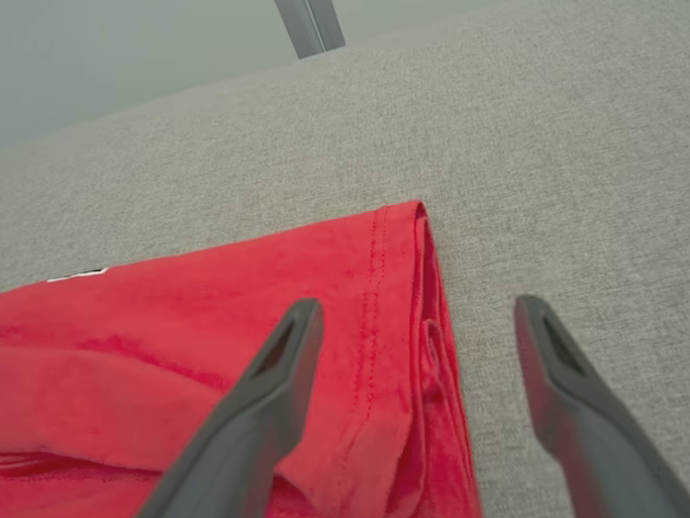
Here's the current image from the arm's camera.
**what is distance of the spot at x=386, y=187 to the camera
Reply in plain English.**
From where the picture was taken, the spot at x=386, y=187 is about 22.7 centimetres away.

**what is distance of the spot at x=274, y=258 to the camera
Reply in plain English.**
From where the picture was taken, the spot at x=274, y=258 is about 19.9 centimetres away.

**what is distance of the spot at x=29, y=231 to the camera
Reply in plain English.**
From where the picture was taken, the spot at x=29, y=231 is about 31.3 centimetres away.

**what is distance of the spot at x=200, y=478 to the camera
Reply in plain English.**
From where the picture was taken, the spot at x=200, y=478 is about 6.8 centimetres away.

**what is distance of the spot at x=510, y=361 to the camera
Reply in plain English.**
From where the picture was taken, the spot at x=510, y=361 is about 15.2 centimetres away.

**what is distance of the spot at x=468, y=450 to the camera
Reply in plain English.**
From where the picture was taken, the spot at x=468, y=450 is about 13.7 centimetres away.

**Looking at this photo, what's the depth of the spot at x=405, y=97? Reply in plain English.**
The spot at x=405, y=97 appears at a camera distance of 28.2 centimetres.

